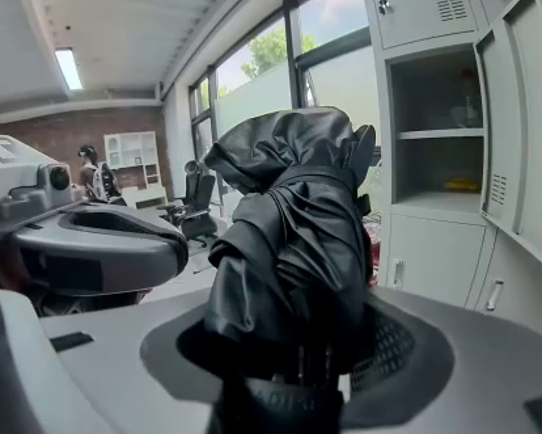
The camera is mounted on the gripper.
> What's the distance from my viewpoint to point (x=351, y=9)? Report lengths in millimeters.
About 895 mm
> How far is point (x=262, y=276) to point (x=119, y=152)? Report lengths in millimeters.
About 4581 mm
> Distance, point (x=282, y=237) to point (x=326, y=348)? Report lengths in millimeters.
About 60 mm
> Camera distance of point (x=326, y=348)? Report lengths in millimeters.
About 90 mm
